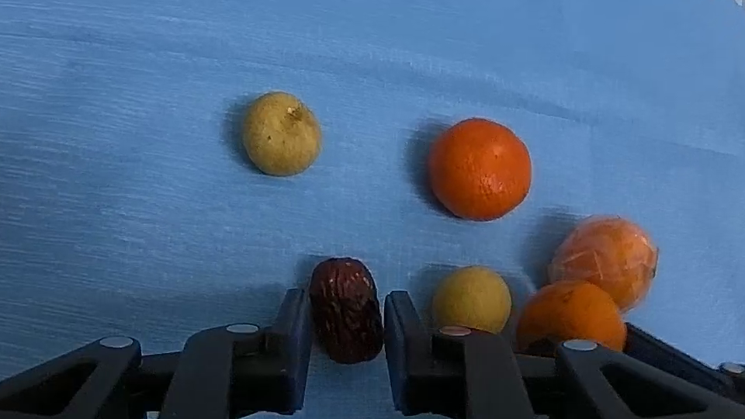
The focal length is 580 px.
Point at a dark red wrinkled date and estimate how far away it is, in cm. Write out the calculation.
Position in the image: (348, 323)
Edge pixels: (335, 258), (355, 363)
Size in pixels = √((355 − 335)² + (363 − 258)²) = 107 px
True size ≈ 3.3 cm
Distance from the camera = focal length × true size ÷ size in pixels = 580 × 3.3 ÷ 107 = 17.9 cm
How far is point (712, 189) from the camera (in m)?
0.252
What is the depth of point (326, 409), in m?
0.167
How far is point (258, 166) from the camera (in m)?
0.187
